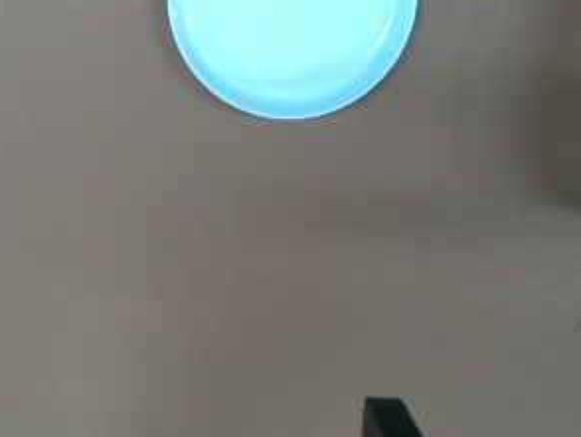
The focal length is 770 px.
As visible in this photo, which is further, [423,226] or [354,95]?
[423,226]

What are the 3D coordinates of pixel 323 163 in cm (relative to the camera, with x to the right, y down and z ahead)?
(2.5, -4.5, 62.1)

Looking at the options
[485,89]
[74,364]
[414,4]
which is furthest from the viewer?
[74,364]

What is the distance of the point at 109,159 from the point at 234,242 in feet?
0.40

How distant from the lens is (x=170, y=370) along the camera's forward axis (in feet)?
2.18

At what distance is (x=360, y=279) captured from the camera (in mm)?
654

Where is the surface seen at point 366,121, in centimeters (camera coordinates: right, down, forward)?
(5.9, -7.7, 61.4)

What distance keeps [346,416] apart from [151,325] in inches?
7.40

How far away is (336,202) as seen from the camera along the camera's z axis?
632mm

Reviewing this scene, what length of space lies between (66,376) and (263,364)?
0.17 metres

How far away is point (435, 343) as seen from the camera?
0.68 m

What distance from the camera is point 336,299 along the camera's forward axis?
65.8cm

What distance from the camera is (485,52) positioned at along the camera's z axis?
1.985 feet

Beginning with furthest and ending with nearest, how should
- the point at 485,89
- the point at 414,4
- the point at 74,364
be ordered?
the point at 74,364 > the point at 485,89 > the point at 414,4

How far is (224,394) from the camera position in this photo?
67.6 cm

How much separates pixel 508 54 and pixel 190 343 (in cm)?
34.7

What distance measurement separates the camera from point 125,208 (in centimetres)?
61.7

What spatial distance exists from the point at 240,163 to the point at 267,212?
4.7cm

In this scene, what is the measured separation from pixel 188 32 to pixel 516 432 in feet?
1.46

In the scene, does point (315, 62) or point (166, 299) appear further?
point (166, 299)

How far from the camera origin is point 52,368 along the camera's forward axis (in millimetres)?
656

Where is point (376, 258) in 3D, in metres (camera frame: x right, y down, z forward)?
(0.068, 0.031, 0.650)
